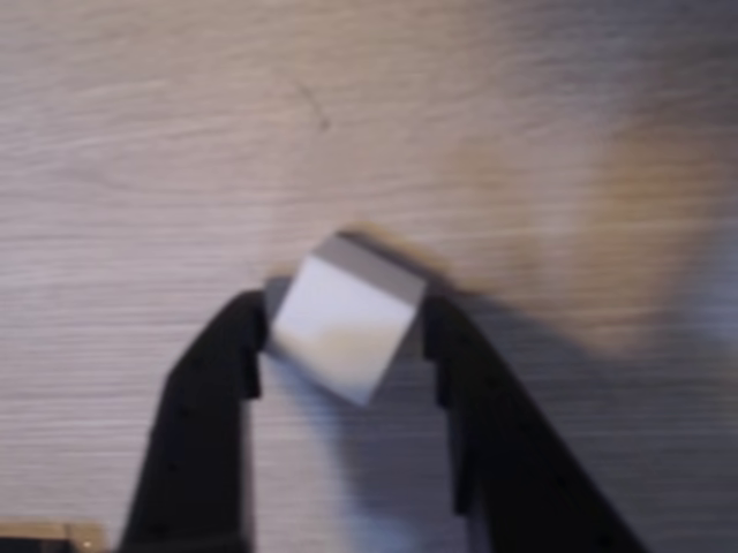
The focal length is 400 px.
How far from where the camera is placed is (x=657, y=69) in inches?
4.25

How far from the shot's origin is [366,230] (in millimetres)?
123

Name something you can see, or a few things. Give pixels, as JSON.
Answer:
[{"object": "white block", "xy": [344, 328]}]

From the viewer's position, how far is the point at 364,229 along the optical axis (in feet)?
0.403
